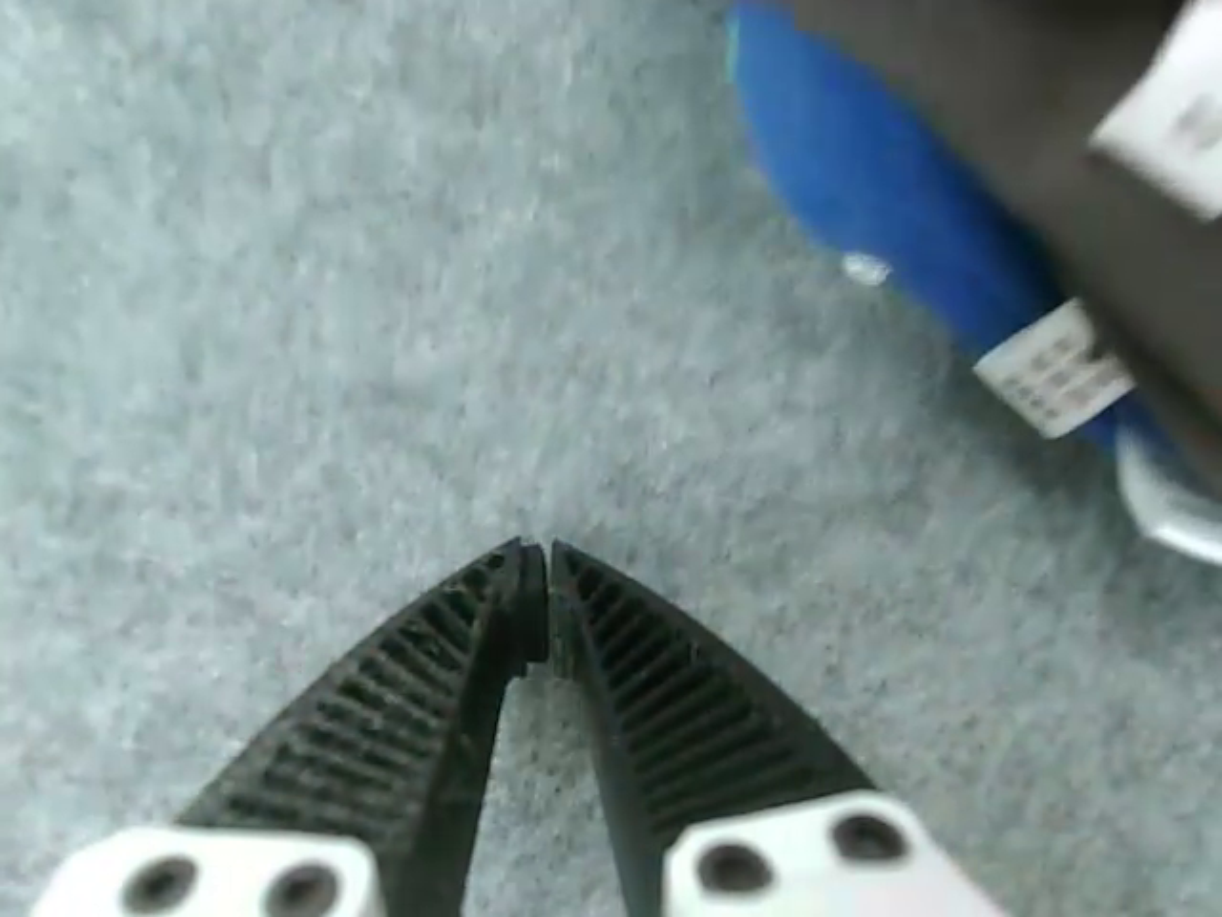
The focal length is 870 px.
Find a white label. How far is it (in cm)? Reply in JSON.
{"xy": [1051, 371], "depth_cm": 10.0}
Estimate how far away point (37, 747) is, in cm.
12.1
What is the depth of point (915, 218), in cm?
9.4
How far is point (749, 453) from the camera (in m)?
0.128
